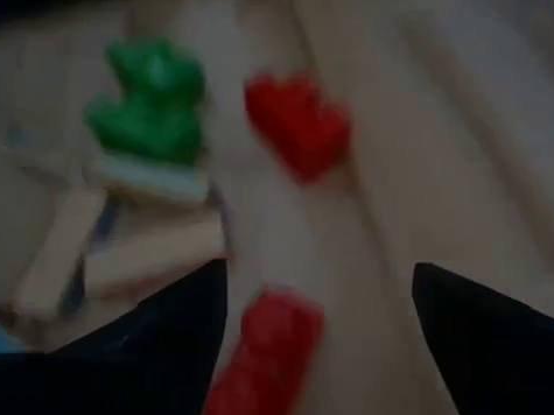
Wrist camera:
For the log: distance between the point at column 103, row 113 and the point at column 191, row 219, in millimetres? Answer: That's roughly 88 millimetres.
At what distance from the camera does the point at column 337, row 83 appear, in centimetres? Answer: 25.7 centimetres from the camera.
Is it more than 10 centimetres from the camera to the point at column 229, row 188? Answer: Yes.
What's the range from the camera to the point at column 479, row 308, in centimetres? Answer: Looks like 7.4 centimetres.
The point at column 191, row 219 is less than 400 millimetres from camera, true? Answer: Yes.
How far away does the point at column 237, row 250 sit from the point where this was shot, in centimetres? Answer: 21.1 centimetres from the camera.
